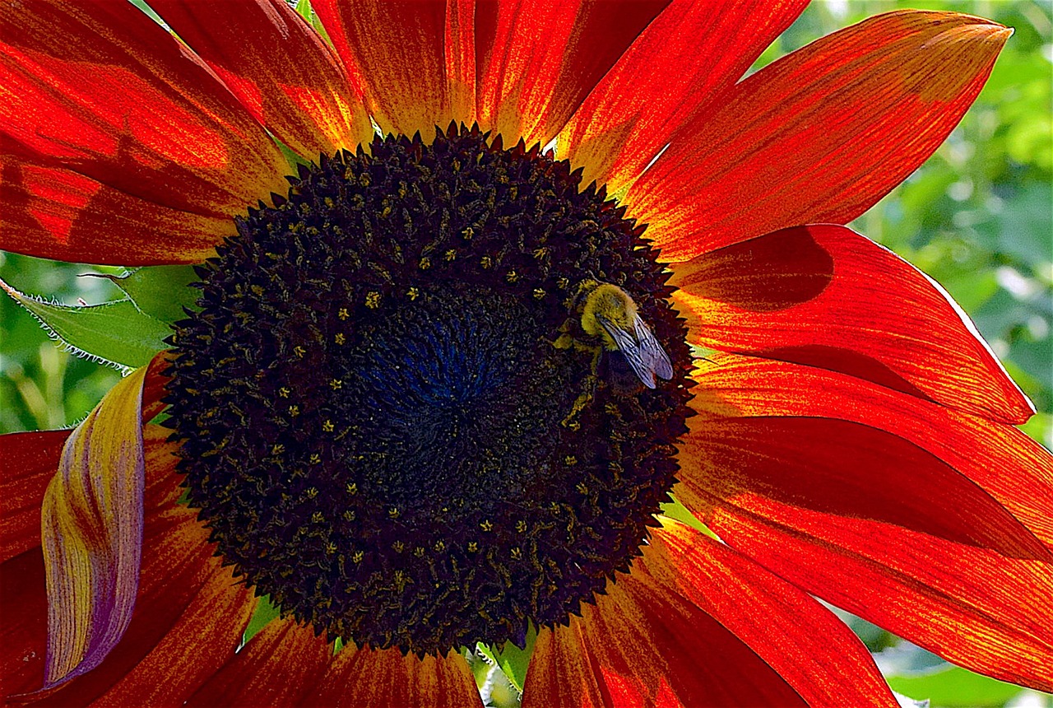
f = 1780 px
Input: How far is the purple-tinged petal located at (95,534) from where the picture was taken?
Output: 22.1 centimeters
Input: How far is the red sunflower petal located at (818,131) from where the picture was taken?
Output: 27.0 centimeters
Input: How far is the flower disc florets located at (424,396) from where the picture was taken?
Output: 24.8 centimeters
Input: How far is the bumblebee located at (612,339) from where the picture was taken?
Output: 23.5 centimeters
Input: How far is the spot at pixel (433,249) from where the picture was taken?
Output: 25.2 centimeters
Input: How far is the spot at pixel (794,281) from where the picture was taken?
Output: 27.6 centimeters
